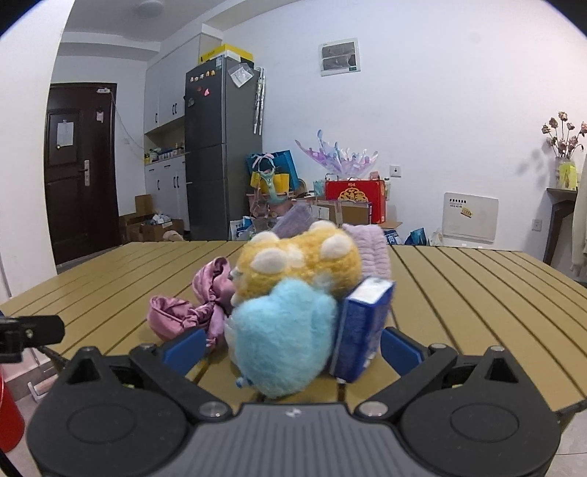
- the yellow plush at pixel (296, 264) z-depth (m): 0.20
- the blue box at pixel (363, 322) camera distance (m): 0.19
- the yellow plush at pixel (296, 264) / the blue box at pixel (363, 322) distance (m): 0.06
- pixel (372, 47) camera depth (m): 1.66
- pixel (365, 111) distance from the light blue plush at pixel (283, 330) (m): 2.23
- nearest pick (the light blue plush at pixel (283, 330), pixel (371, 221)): light blue plush at pixel (283, 330)
